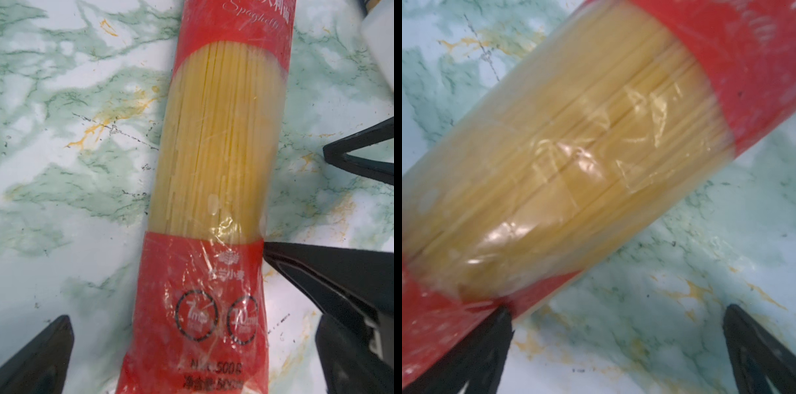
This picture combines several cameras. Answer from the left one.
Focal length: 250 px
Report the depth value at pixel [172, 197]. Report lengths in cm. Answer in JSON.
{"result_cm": 13.0}
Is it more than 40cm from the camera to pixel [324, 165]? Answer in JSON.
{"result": false}
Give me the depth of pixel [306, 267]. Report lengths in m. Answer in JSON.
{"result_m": 0.127}
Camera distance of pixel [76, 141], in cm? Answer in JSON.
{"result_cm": 14.0}
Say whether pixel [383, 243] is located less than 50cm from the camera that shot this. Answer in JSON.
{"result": true}
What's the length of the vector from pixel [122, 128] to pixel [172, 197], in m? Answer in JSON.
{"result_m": 0.055}
